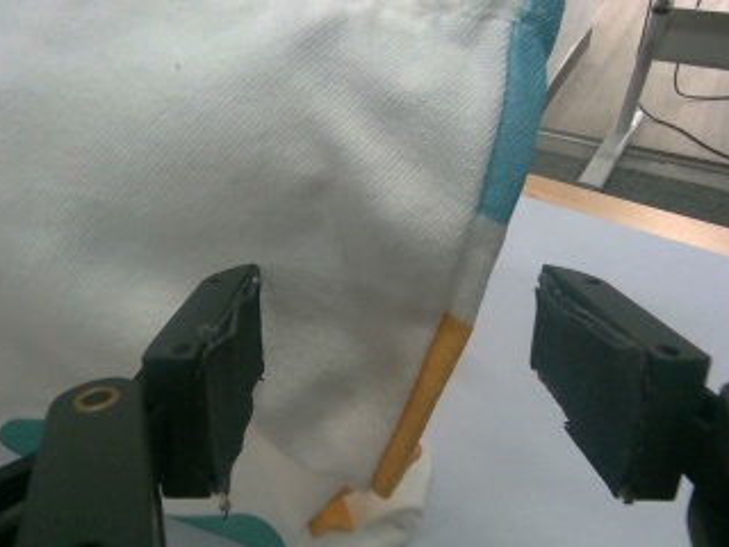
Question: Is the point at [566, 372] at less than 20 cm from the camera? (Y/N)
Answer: Y.

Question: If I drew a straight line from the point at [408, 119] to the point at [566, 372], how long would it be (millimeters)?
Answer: Approx. 66 mm.

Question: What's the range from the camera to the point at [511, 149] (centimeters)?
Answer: Approx. 11 cm.

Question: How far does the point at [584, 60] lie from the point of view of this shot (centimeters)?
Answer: Approx. 207 cm.

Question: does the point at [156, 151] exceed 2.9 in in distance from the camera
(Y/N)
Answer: Y.

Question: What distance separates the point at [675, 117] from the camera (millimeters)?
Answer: Approx. 1731 mm.

